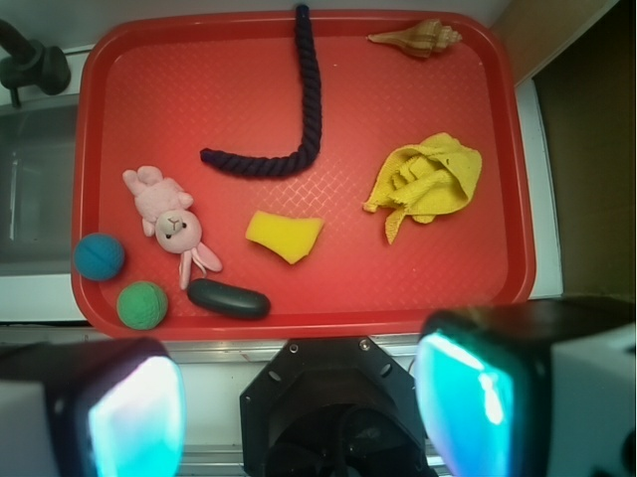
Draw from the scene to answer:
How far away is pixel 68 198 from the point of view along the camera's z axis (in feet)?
0.965

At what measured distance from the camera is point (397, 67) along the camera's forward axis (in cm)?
30.7

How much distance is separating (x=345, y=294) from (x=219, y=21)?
0.280 metres

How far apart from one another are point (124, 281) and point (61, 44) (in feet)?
0.837

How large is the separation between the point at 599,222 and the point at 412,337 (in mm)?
184

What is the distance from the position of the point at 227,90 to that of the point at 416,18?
0.629 ft

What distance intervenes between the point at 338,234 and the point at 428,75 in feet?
0.584

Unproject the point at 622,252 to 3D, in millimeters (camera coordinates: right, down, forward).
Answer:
(250, 8, 232)

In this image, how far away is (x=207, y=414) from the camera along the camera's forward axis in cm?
27.8

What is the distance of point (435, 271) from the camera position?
0.955ft

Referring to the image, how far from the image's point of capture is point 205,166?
0.295 m

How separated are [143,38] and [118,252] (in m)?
0.208

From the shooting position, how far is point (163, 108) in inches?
11.80

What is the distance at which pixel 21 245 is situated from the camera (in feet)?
0.952

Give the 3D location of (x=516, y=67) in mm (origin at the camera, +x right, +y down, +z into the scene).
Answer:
(197, -163, 285)

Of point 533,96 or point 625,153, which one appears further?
point 533,96

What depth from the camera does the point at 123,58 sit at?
304 millimetres

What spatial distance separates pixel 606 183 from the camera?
24.4 centimetres

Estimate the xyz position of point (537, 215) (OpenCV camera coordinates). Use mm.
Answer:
(223, -27, 298)
